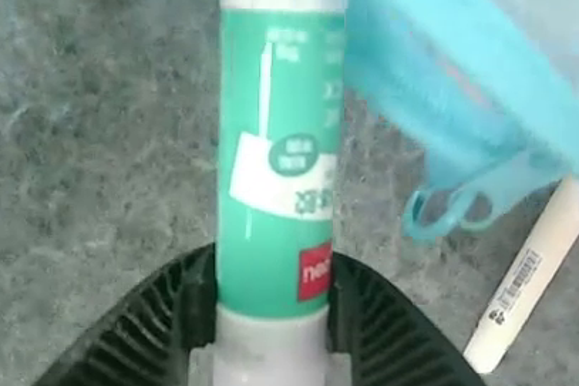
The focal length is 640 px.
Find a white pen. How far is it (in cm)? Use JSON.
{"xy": [542, 267], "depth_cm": 20.7}
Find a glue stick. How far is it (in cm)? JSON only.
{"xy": [273, 181], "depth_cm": 10.4}
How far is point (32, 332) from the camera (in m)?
0.214
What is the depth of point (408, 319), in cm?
10.9
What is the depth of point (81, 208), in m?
0.202
